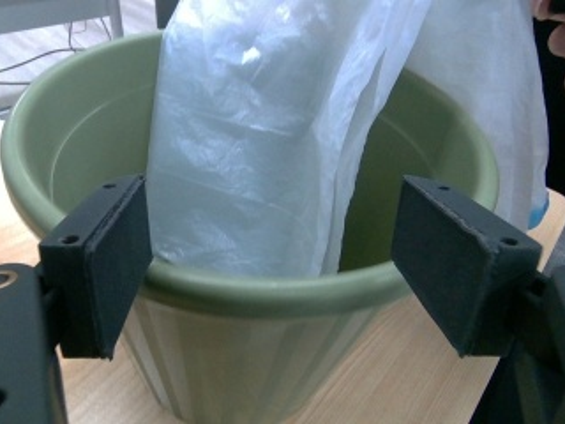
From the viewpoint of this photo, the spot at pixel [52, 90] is 17.6 cm away.
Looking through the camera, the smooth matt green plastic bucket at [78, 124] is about 20.0 cm away.
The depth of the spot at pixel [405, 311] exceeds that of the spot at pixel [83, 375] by 8.0 cm.
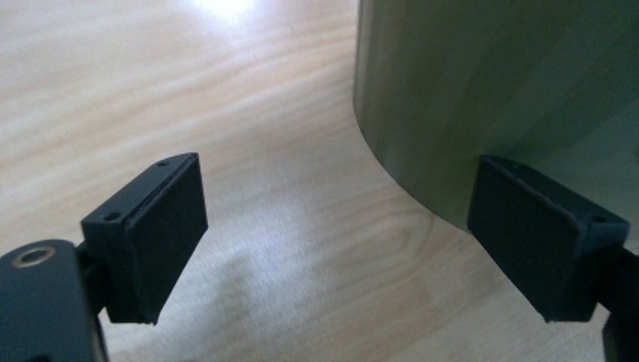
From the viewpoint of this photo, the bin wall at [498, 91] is 8.6 cm away.
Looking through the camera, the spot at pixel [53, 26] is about 18.7 cm away.
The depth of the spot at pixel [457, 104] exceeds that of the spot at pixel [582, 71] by 2.2 cm.
